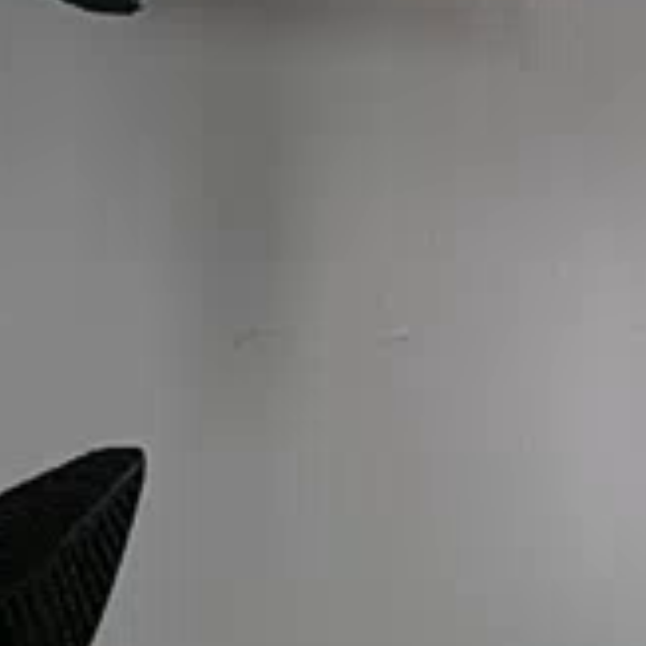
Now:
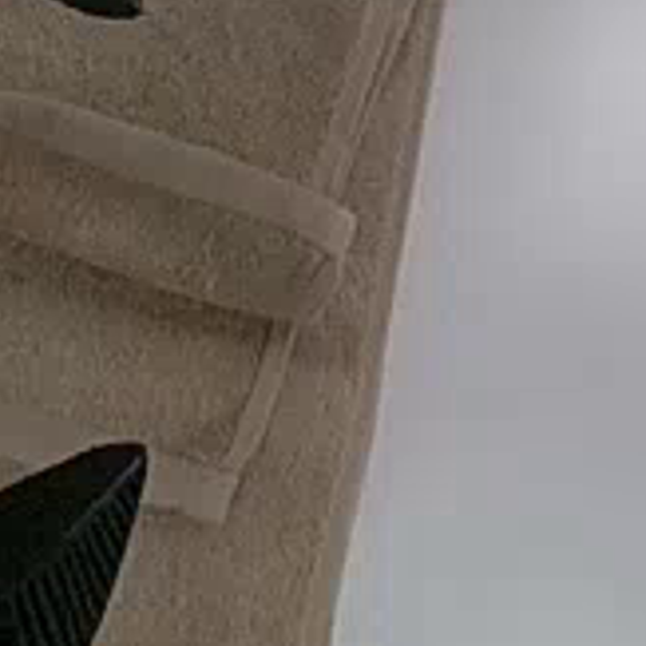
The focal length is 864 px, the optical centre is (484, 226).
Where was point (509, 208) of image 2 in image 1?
out of view
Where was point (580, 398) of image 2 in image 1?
out of view
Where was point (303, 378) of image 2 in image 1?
out of view
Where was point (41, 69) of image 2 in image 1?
out of view
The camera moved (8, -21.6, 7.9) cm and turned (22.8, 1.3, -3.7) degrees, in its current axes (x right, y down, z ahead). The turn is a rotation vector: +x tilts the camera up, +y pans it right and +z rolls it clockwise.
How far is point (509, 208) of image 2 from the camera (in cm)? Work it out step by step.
Same point in image 1: out of view, so can't triangulate
Estimated depth ≈ 37.6 cm
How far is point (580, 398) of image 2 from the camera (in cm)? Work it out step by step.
Same point in image 1: out of view, so can't triangulate
Estimated depth ≈ 36.7 cm
